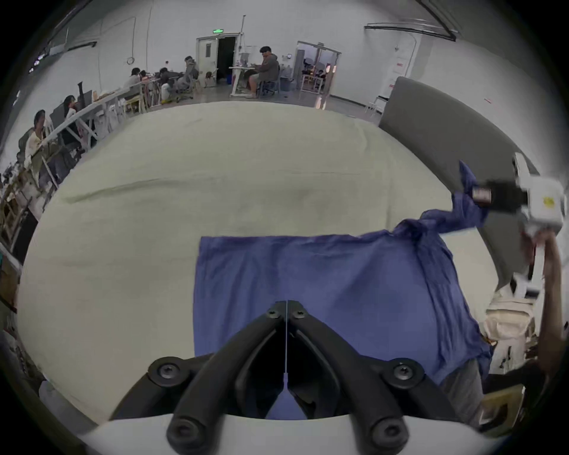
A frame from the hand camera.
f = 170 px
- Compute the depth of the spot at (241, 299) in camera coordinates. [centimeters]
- Approximately 20.9 centimeters.
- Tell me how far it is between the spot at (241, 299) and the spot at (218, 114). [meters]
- 0.847 meters or so.
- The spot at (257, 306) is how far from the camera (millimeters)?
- Looks like 207 millimeters.
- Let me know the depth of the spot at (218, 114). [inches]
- 26.3 inches or so.
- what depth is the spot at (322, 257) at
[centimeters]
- The spot at (322, 257) sits about 26.9 centimeters away.
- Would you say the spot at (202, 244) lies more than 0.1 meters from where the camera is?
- Yes.
